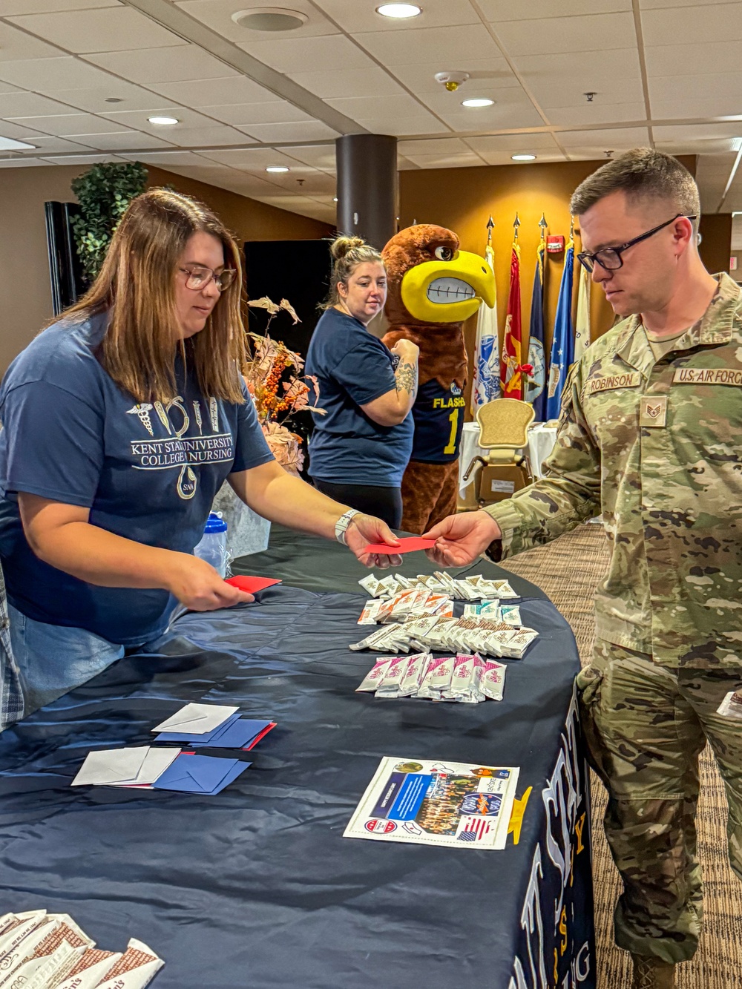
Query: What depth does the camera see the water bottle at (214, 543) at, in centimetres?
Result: 254.4 centimetres
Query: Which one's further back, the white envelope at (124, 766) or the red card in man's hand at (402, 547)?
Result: the red card in man's hand
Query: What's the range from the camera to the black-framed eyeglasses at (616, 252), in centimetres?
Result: 200.7 centimetres
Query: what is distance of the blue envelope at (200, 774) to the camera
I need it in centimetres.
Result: 176.3 centimetres
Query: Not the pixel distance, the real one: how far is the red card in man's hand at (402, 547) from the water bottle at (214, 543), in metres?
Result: 0.473 metres
